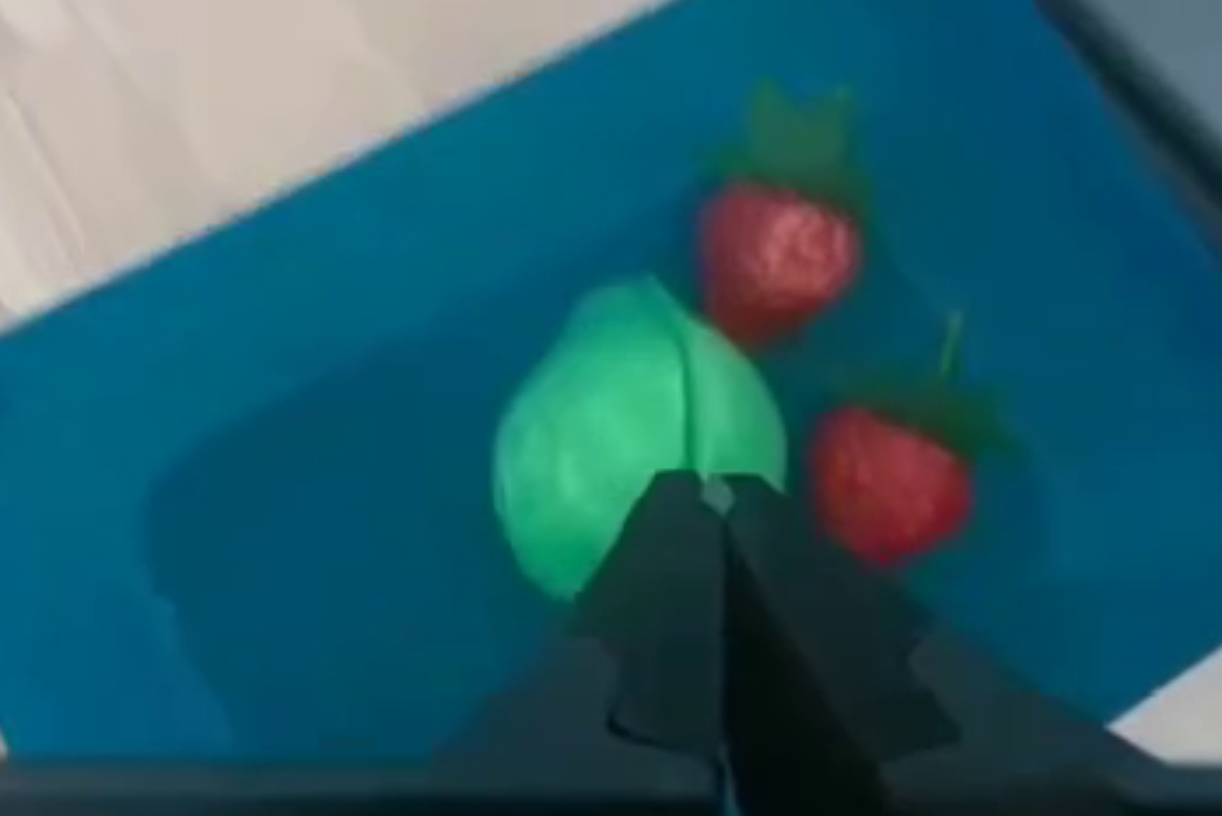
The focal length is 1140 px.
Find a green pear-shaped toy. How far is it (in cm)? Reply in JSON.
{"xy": [642, 404], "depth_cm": 18.4}
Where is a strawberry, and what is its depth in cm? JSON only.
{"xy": [782, 218], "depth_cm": 21.3}
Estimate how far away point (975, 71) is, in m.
0.20
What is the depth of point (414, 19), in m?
0.25
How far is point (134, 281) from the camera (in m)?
0.17
